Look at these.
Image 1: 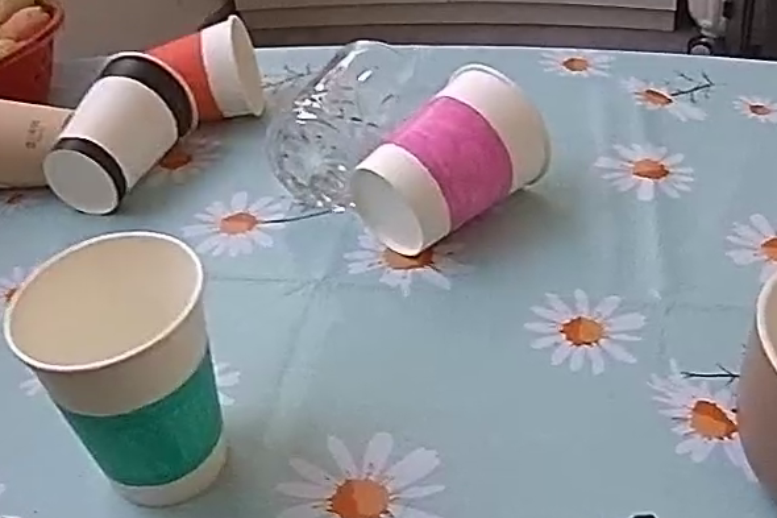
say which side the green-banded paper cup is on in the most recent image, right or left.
left
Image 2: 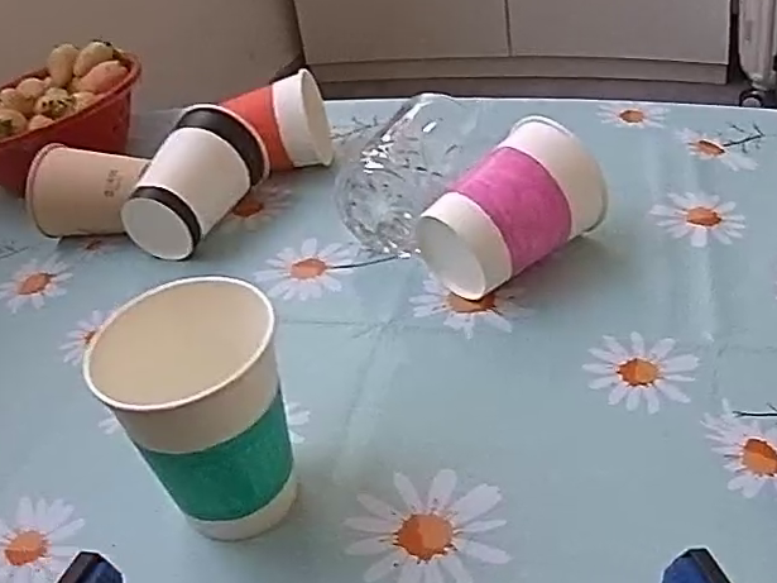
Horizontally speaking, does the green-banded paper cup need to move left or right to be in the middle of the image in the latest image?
right
